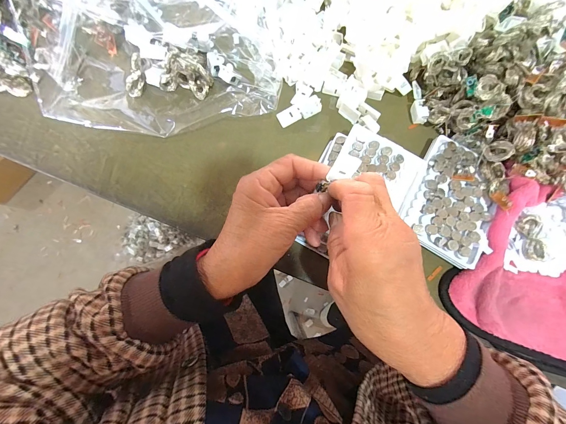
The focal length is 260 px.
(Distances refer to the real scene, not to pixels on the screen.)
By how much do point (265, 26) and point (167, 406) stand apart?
1.424ft

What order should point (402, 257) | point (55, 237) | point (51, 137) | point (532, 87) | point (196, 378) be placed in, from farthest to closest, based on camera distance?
point (55, 237) → point (51, 137) → point (532, 87) → point (196, 378) → point (402, 257)

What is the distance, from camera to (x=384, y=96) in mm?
340

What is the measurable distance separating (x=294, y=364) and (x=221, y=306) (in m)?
0.144

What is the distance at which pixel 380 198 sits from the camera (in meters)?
0.185

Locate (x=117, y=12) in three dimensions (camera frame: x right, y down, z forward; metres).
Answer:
(-0.213, -0.258, 0.332)

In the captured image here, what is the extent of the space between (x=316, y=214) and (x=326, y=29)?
0.281 metres

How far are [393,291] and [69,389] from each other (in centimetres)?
25.9

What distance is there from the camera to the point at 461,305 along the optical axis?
0.269 m

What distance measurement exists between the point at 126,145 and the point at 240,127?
0.137m

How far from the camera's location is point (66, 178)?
11.63 inches

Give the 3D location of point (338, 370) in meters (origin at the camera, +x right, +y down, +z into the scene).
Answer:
(0.081, 0.230, 0.374)

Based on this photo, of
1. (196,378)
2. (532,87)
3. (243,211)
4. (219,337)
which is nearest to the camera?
(243,211)

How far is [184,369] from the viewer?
0.259m

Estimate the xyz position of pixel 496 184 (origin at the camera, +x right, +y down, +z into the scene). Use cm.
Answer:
(23.7, -3.0, 28.7)

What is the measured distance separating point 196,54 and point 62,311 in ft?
1.045

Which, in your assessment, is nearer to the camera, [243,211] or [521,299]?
[243,211]

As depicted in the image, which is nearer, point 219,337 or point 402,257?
point 402,257

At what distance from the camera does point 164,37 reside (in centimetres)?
31.2

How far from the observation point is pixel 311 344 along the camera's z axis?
0.401m

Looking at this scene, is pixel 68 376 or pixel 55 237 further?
pixel 55 237

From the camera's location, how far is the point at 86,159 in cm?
30.2

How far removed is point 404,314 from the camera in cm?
17.0
